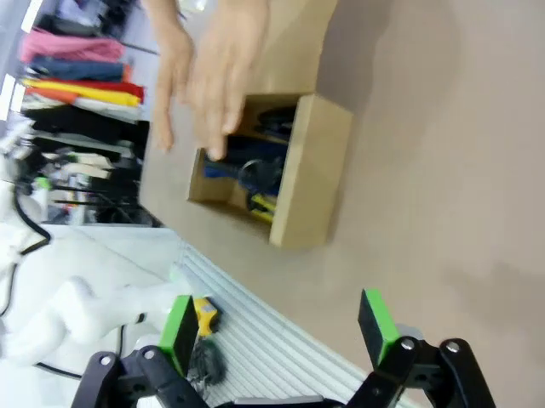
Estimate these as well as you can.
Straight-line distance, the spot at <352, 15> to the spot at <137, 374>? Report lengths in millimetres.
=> That's roughly 479 millimetres.
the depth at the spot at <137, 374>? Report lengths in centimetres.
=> Depth: 10 centimetres.
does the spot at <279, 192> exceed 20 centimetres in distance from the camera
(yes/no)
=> yes
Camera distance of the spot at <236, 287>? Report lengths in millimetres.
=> I'd estimate 760 millimetres.
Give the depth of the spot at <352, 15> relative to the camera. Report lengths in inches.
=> Maybe 15 inches.
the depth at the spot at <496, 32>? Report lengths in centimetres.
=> Approximately 24 centimetres.
